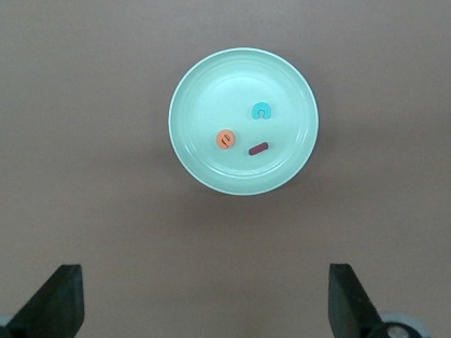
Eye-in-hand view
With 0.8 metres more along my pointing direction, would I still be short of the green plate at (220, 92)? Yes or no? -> no
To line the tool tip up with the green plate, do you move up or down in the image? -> up
